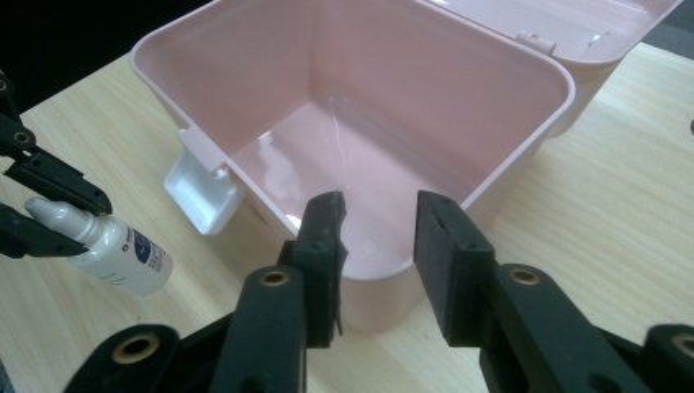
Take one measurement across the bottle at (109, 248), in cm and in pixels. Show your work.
Physical size ≈ 8.0 cm
Opposite edges: (26, 204), (166, 279)
Size in pixels = √((166 - 26)² + (279 - 204)²) = 159 px
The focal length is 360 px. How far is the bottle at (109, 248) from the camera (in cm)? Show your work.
Depth = focal length · physical size / size in pixels = 360 · 8.0 / 159 = 18.1 cm
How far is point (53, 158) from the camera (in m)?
0.16
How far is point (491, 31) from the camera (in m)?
0.19
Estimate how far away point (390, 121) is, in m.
0.32
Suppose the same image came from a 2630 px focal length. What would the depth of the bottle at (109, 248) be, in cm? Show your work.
Depth = focal length · physical size / size in pixels = 2630 · 8.0 / 159 = 132.3 cm
